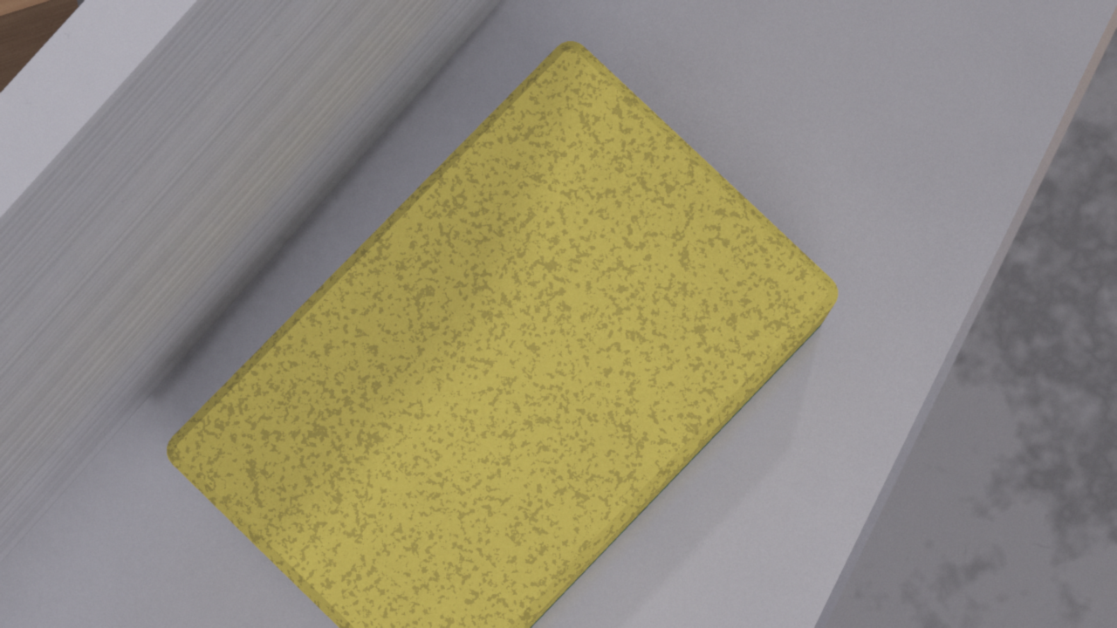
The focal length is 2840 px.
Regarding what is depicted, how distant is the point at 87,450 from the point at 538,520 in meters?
0.090

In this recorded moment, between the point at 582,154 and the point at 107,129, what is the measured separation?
0.145 meters

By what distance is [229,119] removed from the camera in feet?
1.482

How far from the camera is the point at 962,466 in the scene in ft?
3.955

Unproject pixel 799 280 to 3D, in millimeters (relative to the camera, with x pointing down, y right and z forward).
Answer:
(-6, 44, 524)

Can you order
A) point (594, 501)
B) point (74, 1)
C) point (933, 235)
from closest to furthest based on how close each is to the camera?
1. point (74, 1)
2. point (594, 501)
3. point (933, 235)

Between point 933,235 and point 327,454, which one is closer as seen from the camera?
point 327,454

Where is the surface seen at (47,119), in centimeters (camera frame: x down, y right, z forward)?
(-2.7, -7.0, 38.8)

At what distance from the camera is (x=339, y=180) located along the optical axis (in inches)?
21.97

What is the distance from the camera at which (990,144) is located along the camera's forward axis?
56.0cm

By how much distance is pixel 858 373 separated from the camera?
55.4 centimetres

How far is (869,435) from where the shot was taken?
552 millimetres

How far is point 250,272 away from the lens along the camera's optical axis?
55.0cm

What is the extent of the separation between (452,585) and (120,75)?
0.157 metres

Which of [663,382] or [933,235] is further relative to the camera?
[933,235]

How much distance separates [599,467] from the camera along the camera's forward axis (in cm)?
52.0

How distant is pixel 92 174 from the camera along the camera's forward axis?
1.342 feet

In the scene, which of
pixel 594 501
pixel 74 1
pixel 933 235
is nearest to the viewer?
pixel 74 1

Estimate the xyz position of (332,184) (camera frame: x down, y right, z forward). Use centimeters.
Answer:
(-2.5, -4.4, 55.6)

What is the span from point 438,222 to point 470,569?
64 mm

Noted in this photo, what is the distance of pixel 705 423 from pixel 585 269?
1.41 inches

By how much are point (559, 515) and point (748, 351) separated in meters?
0.046
